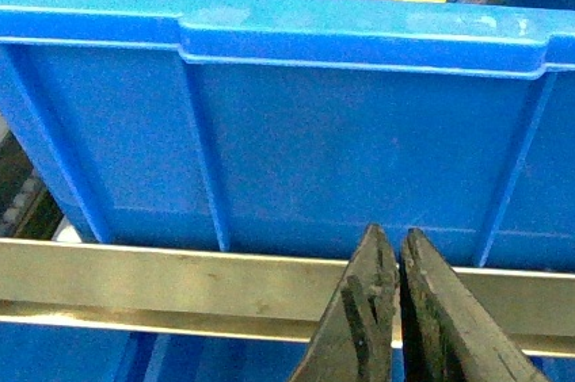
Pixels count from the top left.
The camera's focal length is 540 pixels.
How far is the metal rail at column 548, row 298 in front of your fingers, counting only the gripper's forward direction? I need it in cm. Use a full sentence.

The metal rail at column 548, row 298 lies ahead of the gripper tips, along the gripper axis, by 11.2 centimetres.

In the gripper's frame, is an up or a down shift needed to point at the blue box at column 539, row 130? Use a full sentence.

For pointing at the blue box at column 539, row 130, the required vertical shift in the gripper's frame is down.

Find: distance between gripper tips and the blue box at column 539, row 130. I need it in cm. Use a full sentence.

The blue box at column 539, row 130 sits 13.5 centimetres from the gripper's fingertips.

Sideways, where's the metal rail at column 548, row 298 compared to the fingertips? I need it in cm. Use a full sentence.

Centering the tool tip on the metal rail at column 548, row 298 calls for a sideways translation of 9.5 centimetres to the right.

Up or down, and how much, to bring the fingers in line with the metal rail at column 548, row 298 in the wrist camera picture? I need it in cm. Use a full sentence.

From the hand camera's perspective, the metal rail at column 548, row 298 is offset from the gripper centerline by 14.0 centimetres down.

